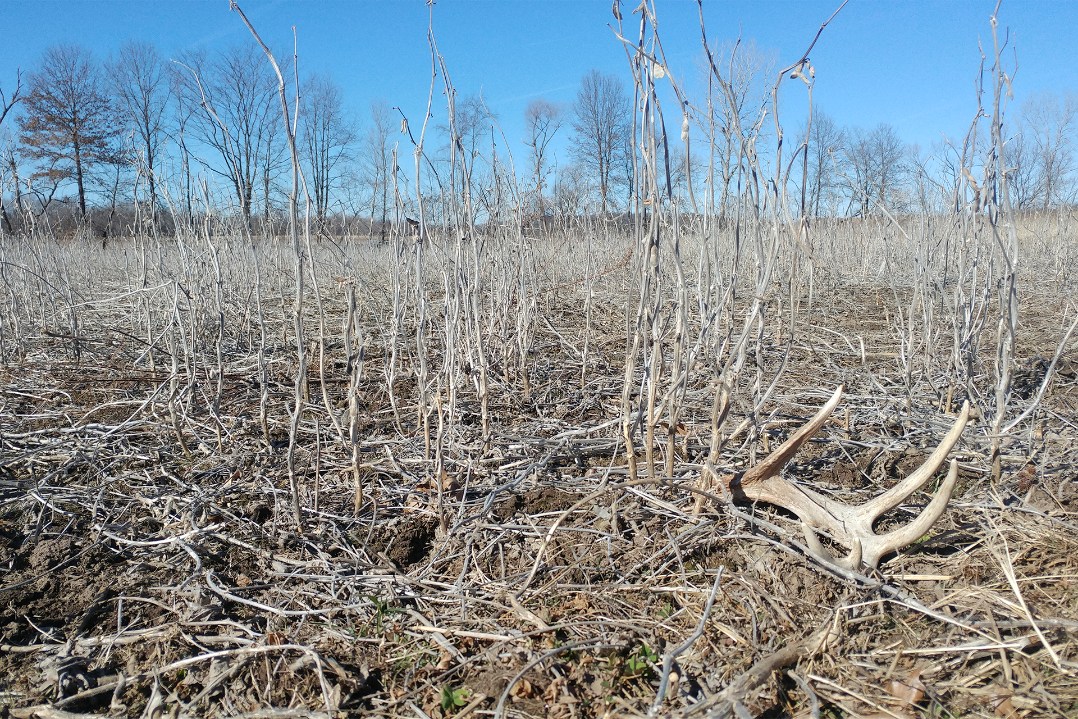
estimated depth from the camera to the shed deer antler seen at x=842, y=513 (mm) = 1093
